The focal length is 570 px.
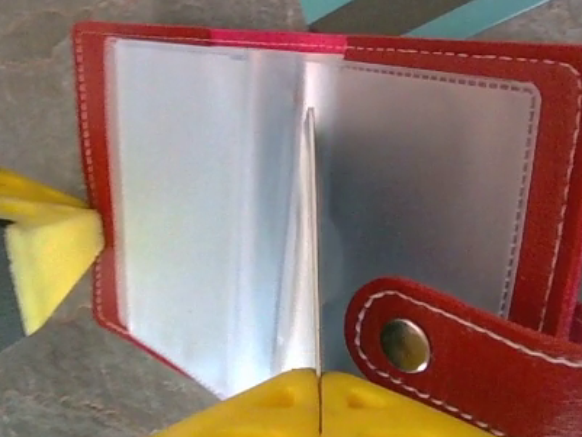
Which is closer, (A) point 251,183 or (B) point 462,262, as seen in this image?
(B) point 462,262

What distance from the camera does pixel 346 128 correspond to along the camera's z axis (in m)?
0.122

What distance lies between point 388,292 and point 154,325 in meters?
0.102

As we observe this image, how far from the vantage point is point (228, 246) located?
0.506 ft

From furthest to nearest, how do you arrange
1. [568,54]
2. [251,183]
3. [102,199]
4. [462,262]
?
[102,199]
[251,183]
[462,262]
[568,54]

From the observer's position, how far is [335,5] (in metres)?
0.129

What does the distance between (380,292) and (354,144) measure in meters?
0.035

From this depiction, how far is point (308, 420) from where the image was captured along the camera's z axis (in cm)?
7.5

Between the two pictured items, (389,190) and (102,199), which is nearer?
(389,190)

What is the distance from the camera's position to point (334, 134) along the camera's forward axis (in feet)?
0.410

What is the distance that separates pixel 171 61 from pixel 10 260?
7.0 cm

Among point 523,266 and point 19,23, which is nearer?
point 523,266

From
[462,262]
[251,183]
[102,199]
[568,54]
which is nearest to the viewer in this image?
[568,54]

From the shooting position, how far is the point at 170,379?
0.641 ft

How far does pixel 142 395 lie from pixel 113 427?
0.086 ft

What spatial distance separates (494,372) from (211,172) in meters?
0.091

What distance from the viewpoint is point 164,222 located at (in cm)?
16.8

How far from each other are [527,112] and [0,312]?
5.81 inches

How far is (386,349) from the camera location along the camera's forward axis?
103 mm

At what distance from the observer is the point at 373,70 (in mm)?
115

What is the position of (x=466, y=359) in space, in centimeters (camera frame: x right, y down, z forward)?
(2.9, 2.3, 9.3)

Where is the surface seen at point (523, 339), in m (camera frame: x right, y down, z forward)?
(0.036, 0.019, 0.086)

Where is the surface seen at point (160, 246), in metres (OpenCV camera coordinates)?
(-0.038, 0.008, 0.172)
